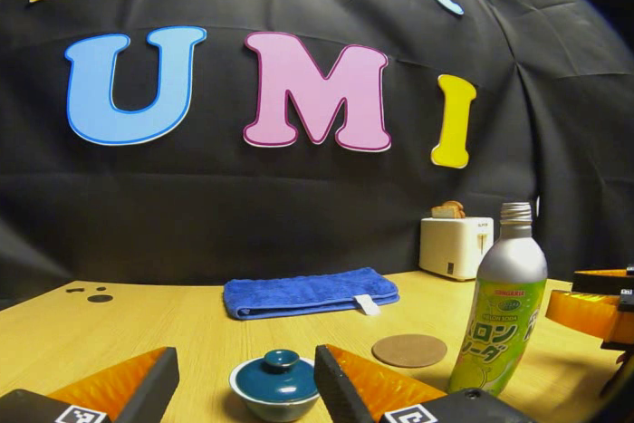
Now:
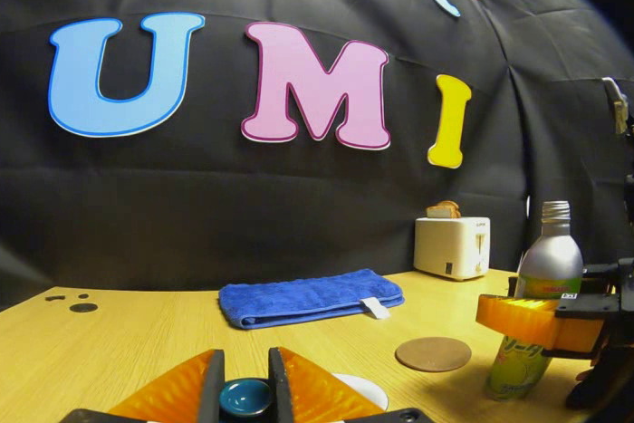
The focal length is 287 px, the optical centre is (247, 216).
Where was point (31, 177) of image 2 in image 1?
[53, 182]
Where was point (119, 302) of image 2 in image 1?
[132, 295]
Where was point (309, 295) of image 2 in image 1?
[305, 291]
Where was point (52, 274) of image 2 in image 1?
[73, 269]
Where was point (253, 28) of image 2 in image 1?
[252, 38]
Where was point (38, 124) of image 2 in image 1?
[57, 133]
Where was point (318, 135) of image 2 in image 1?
[317, 139]
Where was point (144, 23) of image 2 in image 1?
[150, 37]
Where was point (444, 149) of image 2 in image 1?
[448, 150]
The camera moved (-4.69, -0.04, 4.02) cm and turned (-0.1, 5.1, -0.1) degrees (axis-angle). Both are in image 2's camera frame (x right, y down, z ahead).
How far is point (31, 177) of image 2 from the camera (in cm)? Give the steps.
Same point in image 1: (53, 182)
Lens distortion: too large to triangulate
Depth by eye ≈ 46.8 cm
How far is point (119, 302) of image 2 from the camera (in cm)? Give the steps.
Same point in image 1: (132, 295)
Lens distortion: too large to triangulate
Depth by eye ≈ 51.5 cm
